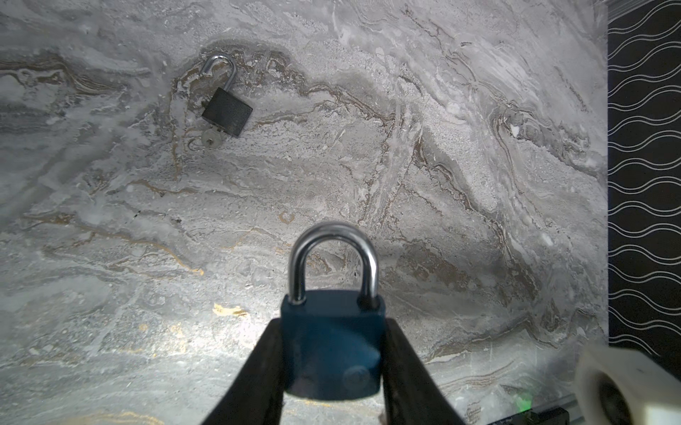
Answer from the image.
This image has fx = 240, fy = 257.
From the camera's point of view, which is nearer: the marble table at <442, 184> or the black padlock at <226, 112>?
The black padlock

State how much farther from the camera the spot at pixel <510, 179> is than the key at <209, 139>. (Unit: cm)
15.4 cm

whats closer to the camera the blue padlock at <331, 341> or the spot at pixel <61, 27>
The blue padlock at <331, 341>

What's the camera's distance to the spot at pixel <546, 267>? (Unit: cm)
38.8 cm

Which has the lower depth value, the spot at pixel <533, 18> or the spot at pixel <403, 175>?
The spot at pixel <403, 175>

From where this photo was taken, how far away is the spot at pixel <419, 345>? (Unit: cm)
28.7 cm

